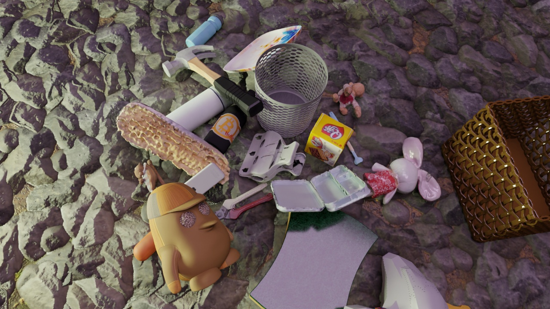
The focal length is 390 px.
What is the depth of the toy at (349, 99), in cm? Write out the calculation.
Edges: (357, 82), (357, 117)
Actual span ≈ 9.0 cm
Span in pixels = 117 - 82 = 35 px
Distance from the camera = focal length · actual span / span in pixels = 390 · 9.0 / 35 = 100.3 cm
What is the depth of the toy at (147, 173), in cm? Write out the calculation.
Edges: (138, 163), (154, 189)
Actual span ≈ 6.9 cm
Span in pixels = √((154 - 138)² + (189 - 163)²) = 31 px
Distance from the camera = focal length · actual span / span in pixels = 390 · 6.9 / 31 = 86.8 cm
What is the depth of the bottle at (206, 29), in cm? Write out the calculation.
Edges: (187, 47), (219, 18)
Actual span ≈ 11.6 cm
Span in pixels = √((219 - 187)² + (47 - 18)²) = 43 px
Distance from the camera = focal length · actual span / span in pixels = 390 · 11.6 / 43 = 105.2 cm
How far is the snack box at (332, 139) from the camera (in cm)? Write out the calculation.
Edges: (338, 121), (317, 158)
Actual span ≈ 10.0 cm
Span in pixels = √((338 - 317)² + (158 - 121)²) = 43 px
Distance from the camera = focal length · actual span / span in pixels = 390 · 10.0 / 43 = 90.7 cm
